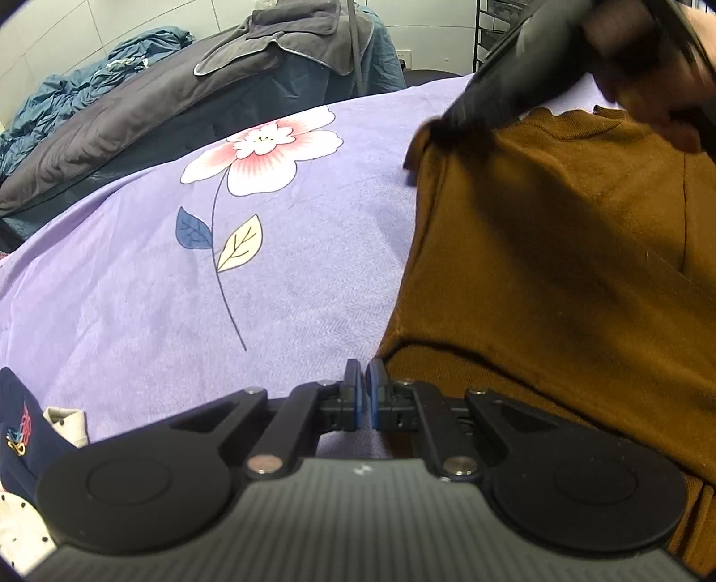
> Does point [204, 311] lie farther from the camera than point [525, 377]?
Yes.
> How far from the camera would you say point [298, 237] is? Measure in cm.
21.8
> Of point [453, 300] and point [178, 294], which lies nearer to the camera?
point [453, 300]
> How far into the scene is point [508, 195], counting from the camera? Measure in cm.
20.1
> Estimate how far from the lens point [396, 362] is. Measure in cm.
15.3
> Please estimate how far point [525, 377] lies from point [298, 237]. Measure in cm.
16.2
